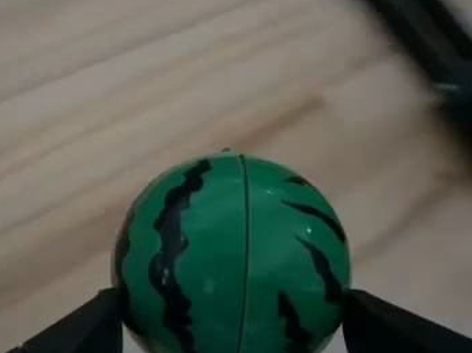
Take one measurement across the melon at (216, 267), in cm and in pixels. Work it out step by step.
Real span ≈ 5.2 cm
Edge pixels: (117, 241), (342, 300)
Span in the image = √((342 − 117)² + (300 − 241)²) = 233 px
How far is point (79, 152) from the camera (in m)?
0.34
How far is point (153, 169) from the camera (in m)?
0.35
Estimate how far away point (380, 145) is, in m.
0.42
